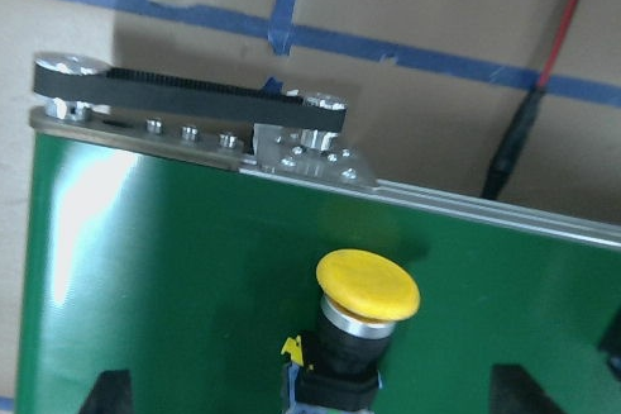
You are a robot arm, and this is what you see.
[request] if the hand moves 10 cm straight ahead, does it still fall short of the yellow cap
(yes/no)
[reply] No
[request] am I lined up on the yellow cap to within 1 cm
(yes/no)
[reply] No
